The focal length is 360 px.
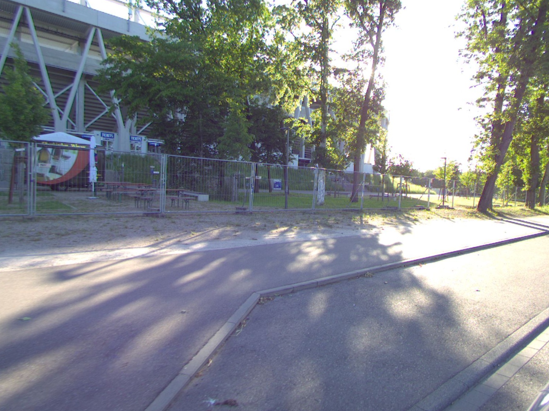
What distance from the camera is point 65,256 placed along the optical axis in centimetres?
592

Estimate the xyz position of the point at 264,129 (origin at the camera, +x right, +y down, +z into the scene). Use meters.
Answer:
(-0.88, -6.39, 31.35)

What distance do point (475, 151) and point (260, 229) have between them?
1629cm

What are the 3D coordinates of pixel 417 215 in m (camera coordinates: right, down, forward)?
(6.63, 0.44, 16.87)

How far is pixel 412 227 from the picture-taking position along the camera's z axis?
12316mm

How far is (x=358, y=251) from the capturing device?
7.65 metres

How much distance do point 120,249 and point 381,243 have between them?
5.83 metres

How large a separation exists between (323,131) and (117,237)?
653 inches

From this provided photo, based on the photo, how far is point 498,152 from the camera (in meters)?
20.5

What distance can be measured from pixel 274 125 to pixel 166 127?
10.8 meters

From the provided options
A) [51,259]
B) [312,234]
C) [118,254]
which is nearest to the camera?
[51,259]

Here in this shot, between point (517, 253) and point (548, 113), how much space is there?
2526 centimetres

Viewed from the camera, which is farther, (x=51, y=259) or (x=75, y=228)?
(x=75, y=228)

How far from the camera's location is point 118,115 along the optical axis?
50.9 metres

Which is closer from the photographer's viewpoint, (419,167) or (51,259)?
(51,259)

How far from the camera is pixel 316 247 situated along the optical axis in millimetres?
7895

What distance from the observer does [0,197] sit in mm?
16149

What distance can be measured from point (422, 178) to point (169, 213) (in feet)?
51.0

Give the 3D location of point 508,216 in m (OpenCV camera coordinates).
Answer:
(12.70, 0.60, 19.73)

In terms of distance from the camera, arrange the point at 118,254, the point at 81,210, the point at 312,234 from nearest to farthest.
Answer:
the point at 118,254, the point at 312,234, the point at 81,210

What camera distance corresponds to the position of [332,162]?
20.8 meters

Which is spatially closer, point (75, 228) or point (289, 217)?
point (75, 228)

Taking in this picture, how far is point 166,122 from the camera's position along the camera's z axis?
987 inches
